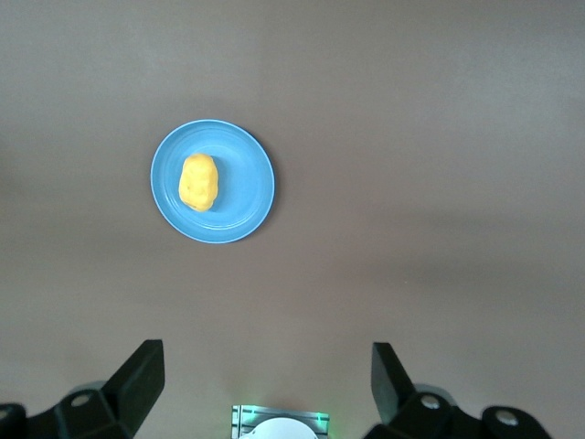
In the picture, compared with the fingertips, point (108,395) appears lower.
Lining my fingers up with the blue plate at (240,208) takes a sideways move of 74 mm left.
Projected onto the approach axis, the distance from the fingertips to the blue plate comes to 430 mm.
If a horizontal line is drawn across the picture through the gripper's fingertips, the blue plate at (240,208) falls above it.
